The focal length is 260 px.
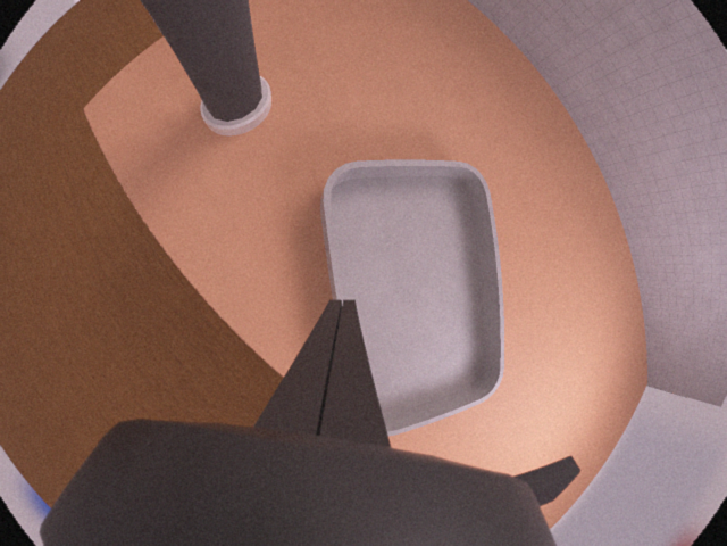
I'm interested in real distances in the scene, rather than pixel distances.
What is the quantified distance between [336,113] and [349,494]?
354 millimetres

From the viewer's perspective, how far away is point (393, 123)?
31.0 centimetres

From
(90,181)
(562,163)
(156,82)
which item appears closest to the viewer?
(156,82)

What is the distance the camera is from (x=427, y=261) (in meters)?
0.320

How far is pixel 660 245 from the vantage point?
0.380 metres

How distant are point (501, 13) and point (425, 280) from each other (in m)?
0.632

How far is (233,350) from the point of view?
1109mm

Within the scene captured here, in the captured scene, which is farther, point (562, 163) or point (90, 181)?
point (90, 181)

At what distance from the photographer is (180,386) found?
1.036 meters

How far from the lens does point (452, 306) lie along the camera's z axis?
330 millimetres

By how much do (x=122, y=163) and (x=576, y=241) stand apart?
0.767 metres

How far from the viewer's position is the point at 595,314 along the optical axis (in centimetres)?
43.4

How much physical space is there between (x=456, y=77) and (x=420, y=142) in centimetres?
16.4

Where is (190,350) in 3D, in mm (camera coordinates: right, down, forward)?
(-838, 376, 1055)

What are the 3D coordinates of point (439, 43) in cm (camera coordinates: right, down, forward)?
(13.2, -39.9, 32.7)

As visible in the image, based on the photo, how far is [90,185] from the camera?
2.834 feet

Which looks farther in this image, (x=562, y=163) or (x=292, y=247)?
(x=562, y=163)
